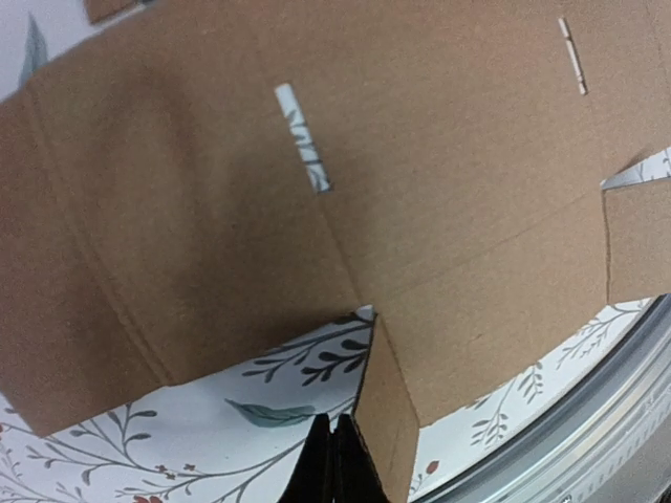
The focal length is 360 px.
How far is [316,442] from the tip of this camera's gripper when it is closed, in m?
0.019

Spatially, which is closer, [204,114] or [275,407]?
[204,114]

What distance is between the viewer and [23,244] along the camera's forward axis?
0.249 ft

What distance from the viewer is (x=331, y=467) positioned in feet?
0.228

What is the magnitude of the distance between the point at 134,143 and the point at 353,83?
2.31 inches

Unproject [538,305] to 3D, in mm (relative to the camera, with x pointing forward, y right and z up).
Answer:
(119, 78, -23)

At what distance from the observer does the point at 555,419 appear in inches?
6.15

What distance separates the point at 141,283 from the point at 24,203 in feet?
0.140

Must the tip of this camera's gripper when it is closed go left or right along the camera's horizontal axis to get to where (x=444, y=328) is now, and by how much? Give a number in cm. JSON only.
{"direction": "right", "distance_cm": 3.6}

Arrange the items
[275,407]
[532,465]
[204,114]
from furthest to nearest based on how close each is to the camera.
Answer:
1. [532,465]
2. [275,407]
3. [204,114]

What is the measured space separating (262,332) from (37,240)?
72 millimetres

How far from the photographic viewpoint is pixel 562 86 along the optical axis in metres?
0.100

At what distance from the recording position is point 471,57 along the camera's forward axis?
9.1 centimetres

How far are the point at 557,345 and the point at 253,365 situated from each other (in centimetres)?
12.2

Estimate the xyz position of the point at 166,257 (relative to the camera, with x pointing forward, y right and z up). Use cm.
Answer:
(8.7, -4.4, -0.3)

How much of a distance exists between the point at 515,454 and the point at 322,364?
0.132 meters

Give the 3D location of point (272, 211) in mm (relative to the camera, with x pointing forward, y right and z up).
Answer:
(90, -16, 9)

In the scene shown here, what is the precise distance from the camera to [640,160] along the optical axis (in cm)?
11.7

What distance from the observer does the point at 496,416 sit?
13.0 cm

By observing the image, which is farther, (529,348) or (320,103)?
(529,348)

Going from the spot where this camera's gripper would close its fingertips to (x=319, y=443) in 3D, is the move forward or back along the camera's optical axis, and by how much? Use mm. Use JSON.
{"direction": "back", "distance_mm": 17}

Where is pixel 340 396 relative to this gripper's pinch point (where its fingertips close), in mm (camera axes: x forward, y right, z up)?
(17, 2, 4)

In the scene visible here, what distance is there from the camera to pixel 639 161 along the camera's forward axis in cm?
11.7

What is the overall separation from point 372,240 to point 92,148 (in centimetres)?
8.0

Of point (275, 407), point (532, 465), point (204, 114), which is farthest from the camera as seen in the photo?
point (532, 465)

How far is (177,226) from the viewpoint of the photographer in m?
0.086

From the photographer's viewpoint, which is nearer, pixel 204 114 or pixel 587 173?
pixel 204 114
